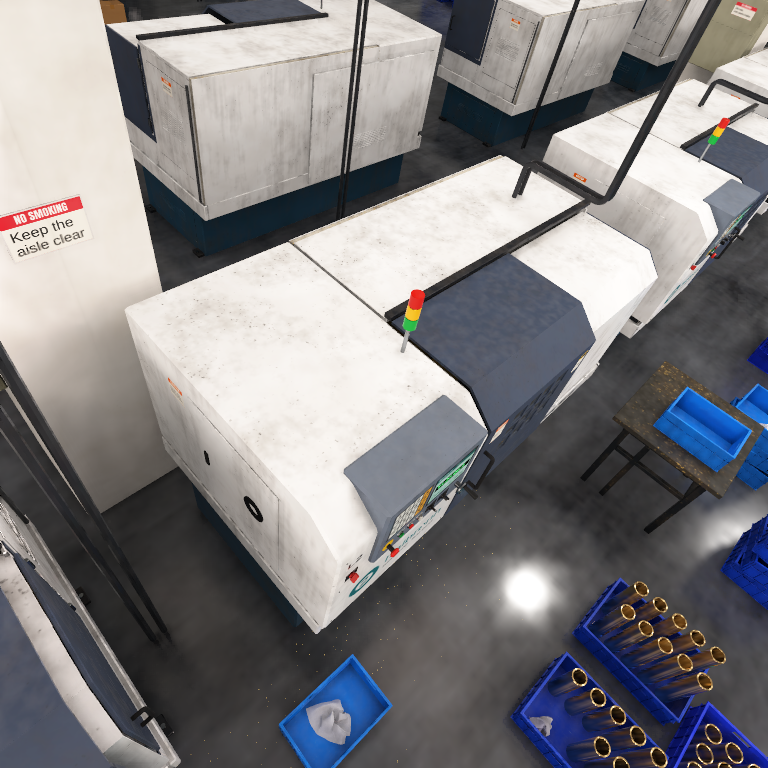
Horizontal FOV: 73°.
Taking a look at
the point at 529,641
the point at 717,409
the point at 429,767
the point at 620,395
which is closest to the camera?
the point at 429,767

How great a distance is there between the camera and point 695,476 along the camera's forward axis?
2.983m

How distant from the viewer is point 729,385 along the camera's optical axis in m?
4.560

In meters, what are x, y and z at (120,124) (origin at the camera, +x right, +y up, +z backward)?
(-0.869, 0.855, -1.719)

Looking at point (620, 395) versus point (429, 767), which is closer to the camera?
point (429, 767)

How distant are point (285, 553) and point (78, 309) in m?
1.252

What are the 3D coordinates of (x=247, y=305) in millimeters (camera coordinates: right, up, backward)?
(-552, 317, -2108)

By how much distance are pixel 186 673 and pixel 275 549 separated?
3.437 feet

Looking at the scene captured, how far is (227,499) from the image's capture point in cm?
227.1

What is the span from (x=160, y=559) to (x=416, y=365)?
1.911 metres

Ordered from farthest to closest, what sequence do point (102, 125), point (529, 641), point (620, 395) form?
point (620, 395)
point (529, 641)
point (102, 125)

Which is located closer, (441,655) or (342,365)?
(342,365)

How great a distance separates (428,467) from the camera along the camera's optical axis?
1740 millimetres

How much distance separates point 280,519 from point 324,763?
1.406 meters

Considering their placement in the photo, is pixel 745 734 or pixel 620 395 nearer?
pixel 745 734

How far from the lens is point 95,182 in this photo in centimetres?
178.1

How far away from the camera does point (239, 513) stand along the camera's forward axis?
2235 millimetres

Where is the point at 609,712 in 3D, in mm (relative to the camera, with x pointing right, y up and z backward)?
(1072, -1561, -2478)

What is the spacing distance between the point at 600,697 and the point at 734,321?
4.178 m

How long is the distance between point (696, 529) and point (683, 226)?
2.029 meters

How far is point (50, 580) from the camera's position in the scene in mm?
1888

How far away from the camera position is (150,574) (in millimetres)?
2828

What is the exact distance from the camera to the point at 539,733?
2510mm
